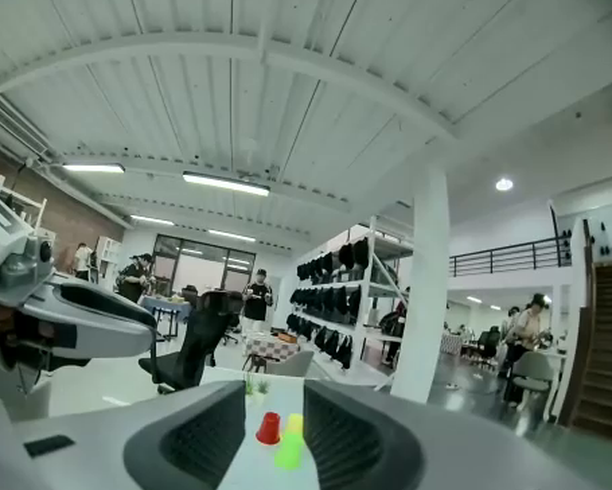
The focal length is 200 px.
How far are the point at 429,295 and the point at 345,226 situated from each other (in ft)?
7.521

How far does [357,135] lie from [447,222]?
1202 millimetres

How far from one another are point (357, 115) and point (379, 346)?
5.468m

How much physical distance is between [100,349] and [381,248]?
83.68 inches

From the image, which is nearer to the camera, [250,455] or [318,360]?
[250,455]

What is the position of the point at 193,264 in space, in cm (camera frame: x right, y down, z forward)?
(-263.9, 39.8, 428.6)

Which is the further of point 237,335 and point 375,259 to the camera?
point 237,335

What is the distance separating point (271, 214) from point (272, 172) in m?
1.477

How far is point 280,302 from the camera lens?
4713 millimetres

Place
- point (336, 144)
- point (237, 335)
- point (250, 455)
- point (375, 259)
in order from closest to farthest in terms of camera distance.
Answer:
point (250, 455), point (375, 259), point (336, 144), point (237, 335)

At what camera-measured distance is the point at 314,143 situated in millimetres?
2247

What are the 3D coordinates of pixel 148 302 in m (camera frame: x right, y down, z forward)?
(-2.765, 0.932, 2.825)

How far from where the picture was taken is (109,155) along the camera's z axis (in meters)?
2.305

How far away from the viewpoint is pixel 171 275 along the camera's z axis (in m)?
4.098

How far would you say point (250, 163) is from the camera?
2264mm

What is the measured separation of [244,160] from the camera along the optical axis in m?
2.641

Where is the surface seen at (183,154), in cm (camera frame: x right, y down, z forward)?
(-166.1, -134.9, 249.5)

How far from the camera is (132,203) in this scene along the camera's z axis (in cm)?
385.2

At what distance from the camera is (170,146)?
2.308 metres

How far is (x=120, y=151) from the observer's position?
226.6 centimetres

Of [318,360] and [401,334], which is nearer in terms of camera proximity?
[401,334]

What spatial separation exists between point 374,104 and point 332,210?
5.926ft

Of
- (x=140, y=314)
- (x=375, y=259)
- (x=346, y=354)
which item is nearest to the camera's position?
(x=140, y=314)
